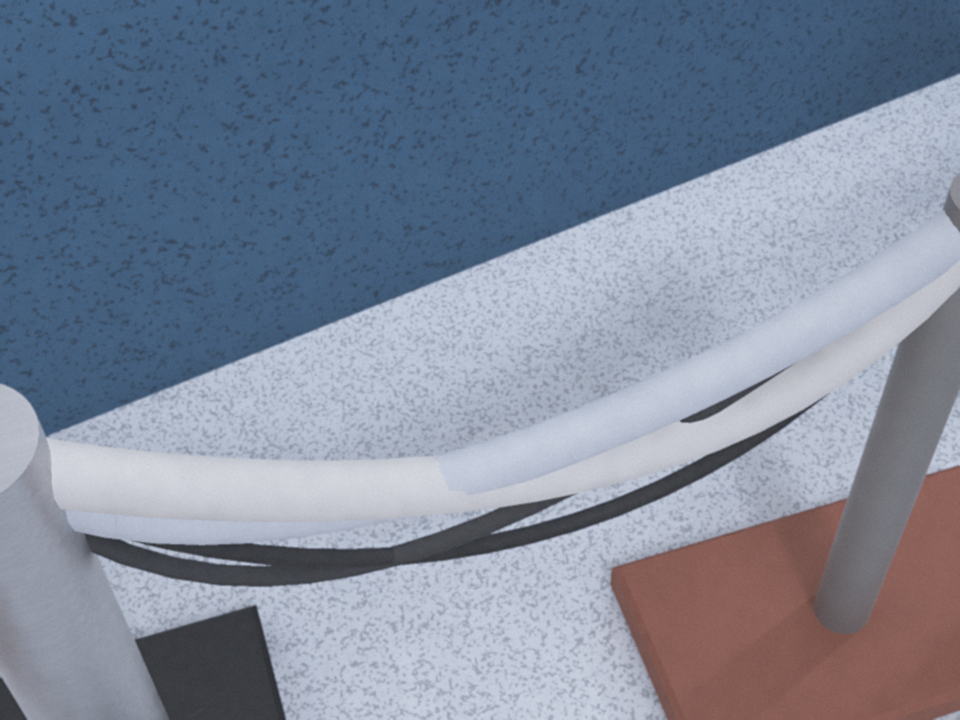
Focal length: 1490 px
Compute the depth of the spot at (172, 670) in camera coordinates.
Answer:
45.1 centimetres
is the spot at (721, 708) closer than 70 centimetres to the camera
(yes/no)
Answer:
yes
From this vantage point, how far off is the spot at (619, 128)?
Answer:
81.2 centimetres
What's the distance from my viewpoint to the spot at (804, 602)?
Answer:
46.1 centimetres
